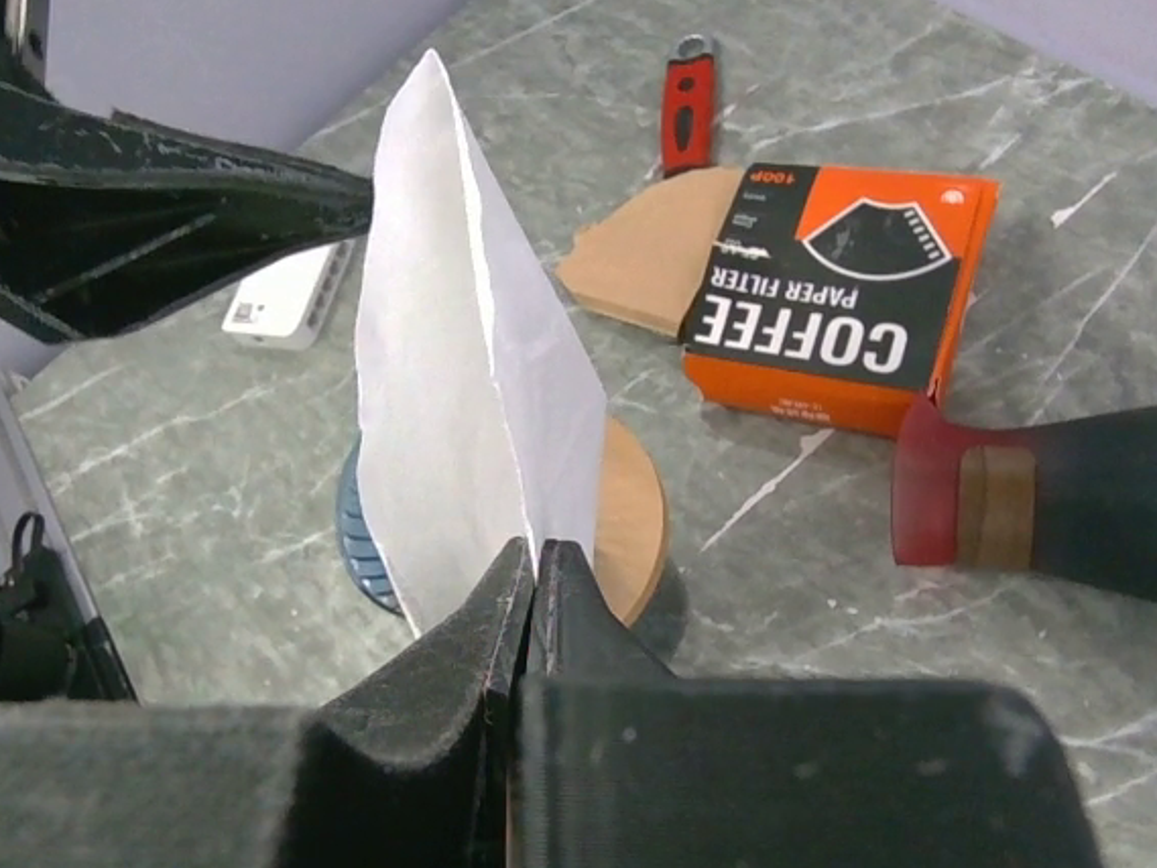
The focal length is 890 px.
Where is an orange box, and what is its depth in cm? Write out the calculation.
Location: (824, 320)
Opposite edges: (798, 417), (865, 169)
Apparent span = sqrt((865 - 798)^2 + (417 - 169)^2) = 257 px
Physical span: about 14.4 cm
Distance from the camera = focal length * physical span / apparent span = 890 * 14.4 / 257 = 49.9 cm
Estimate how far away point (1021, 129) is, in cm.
53.3
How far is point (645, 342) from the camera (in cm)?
55.5
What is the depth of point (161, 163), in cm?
17.1
